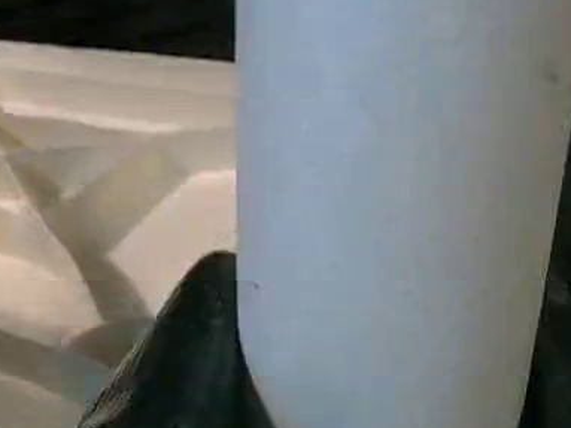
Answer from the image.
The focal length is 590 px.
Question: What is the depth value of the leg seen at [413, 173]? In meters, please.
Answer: Around 0.06 m.

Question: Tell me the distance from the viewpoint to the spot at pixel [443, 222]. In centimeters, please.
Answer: About 6 cm from the camera.

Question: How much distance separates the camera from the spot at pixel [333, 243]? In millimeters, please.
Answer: That's 63 mm.

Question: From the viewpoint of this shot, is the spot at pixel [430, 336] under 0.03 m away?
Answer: No.

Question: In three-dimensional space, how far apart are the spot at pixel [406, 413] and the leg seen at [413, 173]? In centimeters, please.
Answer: Straight line: 3 cm.

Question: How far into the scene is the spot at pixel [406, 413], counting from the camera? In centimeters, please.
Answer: Roughly 7 cm from the viewpoint.

